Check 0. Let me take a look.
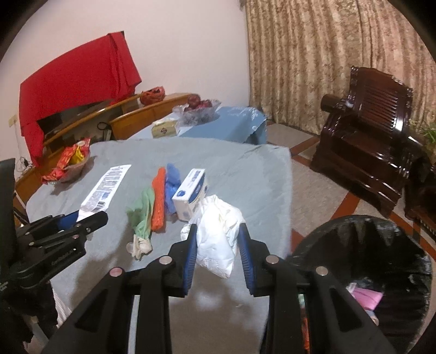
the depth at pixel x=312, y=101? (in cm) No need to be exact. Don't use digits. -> one hundred sixty-five centimetres
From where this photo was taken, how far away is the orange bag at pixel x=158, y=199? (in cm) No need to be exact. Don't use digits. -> thirty-one centimetres
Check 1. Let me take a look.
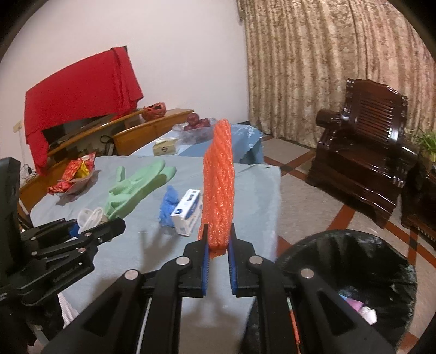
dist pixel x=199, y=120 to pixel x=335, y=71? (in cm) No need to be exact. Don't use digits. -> one hundred sixty-eight centimetres
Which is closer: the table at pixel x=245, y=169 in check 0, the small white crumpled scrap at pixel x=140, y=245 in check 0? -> the small white crumpled scrap
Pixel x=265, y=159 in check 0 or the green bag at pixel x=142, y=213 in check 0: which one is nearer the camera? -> the green bag at pixel x=142, y=213 in check 0
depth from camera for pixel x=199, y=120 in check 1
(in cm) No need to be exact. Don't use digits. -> eighty-eight centimetres
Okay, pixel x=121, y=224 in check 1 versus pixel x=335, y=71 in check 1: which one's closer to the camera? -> pixel x=121, y=224 in check 1
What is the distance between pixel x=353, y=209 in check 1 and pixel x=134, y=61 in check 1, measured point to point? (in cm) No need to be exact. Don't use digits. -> two hundred forty-seven centimetres
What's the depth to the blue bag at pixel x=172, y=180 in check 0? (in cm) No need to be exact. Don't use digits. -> thirty-two centimetres
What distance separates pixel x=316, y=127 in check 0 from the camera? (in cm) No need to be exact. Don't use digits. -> one hundred seventy-nine centimetres
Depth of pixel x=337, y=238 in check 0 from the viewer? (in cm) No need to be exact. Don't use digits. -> twenty-four centimetres
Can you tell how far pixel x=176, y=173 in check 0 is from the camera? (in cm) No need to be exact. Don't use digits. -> thirty-one centimetres
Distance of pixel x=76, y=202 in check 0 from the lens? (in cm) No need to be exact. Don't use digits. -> forty-two centimetres
